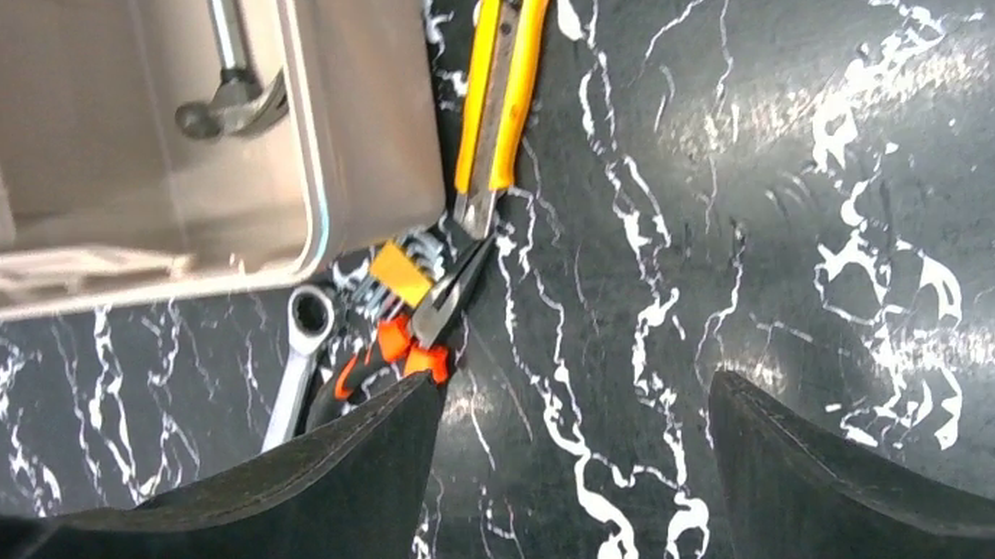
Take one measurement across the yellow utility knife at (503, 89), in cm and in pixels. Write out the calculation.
Physical size ≈ 3.0 cm
Endpoints: (469, 81), (531, 97)
Size in the image = √((531 - 469)² + (97 - 81)²) = 64 px
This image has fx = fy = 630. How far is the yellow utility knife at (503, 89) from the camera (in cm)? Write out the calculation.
Distance from the camera = focal length × physical size / size in the image = 630 × 3.0 / 64 = 29.5 cm
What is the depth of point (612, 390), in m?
0.303
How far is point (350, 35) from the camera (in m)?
0.236
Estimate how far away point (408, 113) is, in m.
0.277
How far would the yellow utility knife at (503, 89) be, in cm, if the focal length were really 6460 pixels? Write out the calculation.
Distance from the camera = focal length × physical size / size in the image = 6460 × 3.0 / 64 = 302.8 cm
